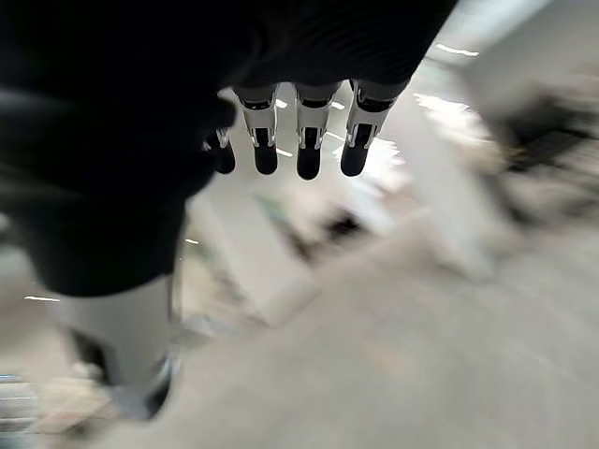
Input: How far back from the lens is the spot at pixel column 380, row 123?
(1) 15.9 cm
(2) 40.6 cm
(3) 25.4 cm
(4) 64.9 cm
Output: 1
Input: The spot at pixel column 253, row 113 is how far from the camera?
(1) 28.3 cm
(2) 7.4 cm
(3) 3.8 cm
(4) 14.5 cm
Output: 4
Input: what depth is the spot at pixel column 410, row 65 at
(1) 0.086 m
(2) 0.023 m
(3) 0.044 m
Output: 1
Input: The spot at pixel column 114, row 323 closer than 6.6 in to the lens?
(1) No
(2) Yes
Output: 2
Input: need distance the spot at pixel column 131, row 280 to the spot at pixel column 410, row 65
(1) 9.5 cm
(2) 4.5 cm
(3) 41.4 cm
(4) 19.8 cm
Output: 1
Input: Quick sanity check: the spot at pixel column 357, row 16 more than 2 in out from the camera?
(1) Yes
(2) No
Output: 1
